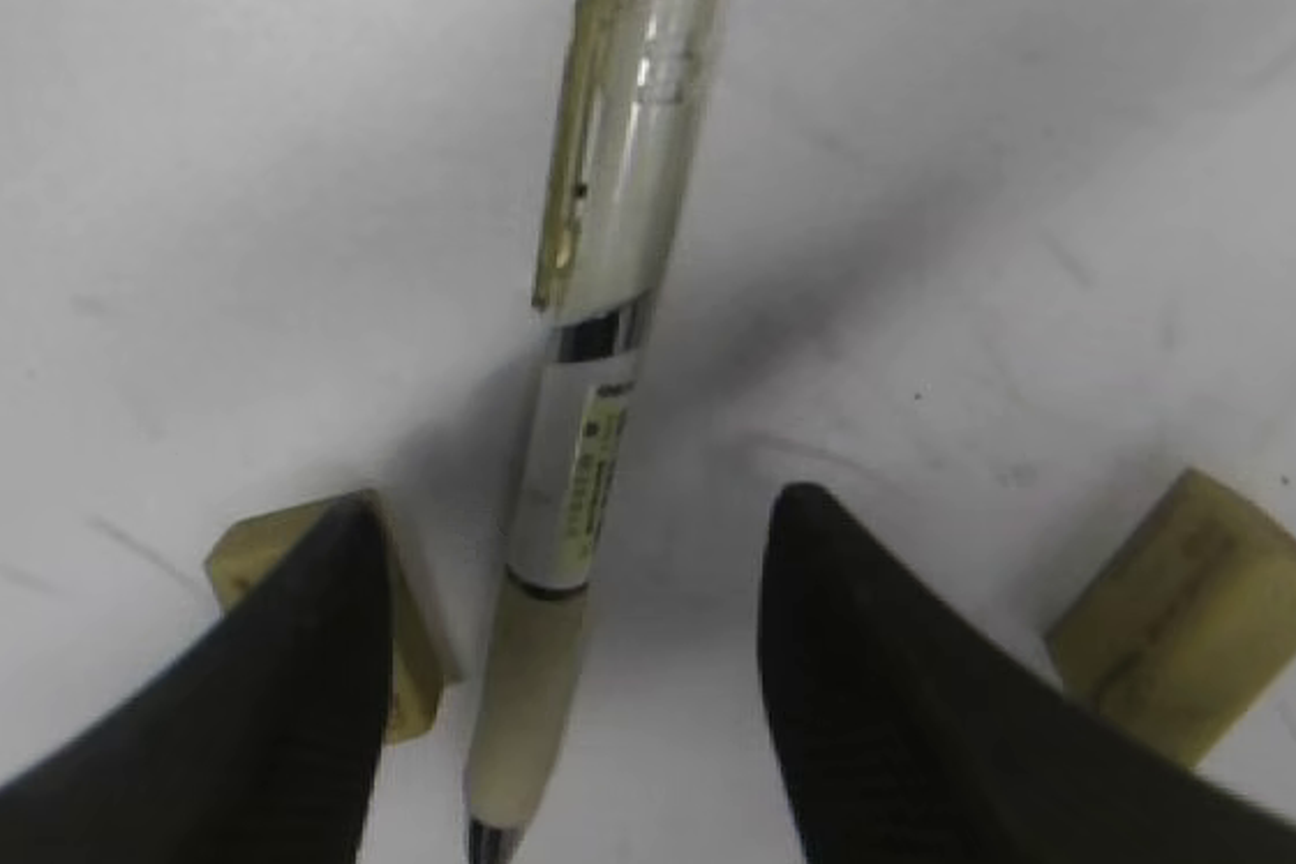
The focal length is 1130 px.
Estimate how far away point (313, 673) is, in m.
0.091
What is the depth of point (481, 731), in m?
0.160
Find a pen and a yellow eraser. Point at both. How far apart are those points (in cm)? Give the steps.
Pen: pixel (645, 8), depth ≈ 12.9 cm
Yellow eraser: pixel (1207, 604), depth ≈ 13.3 cm
Offset in the image plane ≈ 9.5 cm
Depth offset = 13.3 - 12.9 = 0.4 cm
Distance = sqrt(offset in the image plane^2 + depth offset^2) = sqrt(9.5^2 + 0.4^2) = 9.5 cm
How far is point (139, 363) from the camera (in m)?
0.151
